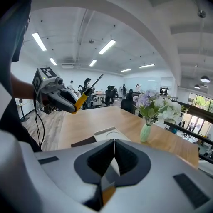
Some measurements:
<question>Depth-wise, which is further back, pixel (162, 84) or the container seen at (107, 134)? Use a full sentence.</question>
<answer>Out of pixel (162, 84) and the container seen at (107, 134), the one further from the camera is pixel (162, 84).</answer>
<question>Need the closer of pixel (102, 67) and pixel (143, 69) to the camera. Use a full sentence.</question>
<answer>Comparing how far pixel (102, 67) and pixel (143, 69) are from the camera, the nearer is pixel (143, 69).</answer>
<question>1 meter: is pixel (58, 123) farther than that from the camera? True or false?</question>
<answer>true</answer>
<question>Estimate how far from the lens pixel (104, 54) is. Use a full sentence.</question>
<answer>In this image, the depth of pixel (104, 54) is roughly 3.47 meters.</answer>
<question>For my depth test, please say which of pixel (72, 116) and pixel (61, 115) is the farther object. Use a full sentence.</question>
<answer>Of pixel (72, 116) and pixel (61, 115), the more remote from the camera is pixel (61, 115).</answer>
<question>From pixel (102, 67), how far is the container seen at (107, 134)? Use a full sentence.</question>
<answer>The vector from pixel (102, 67) to the container seen at (107, 134) has a length of 6.01 meters.</answer>
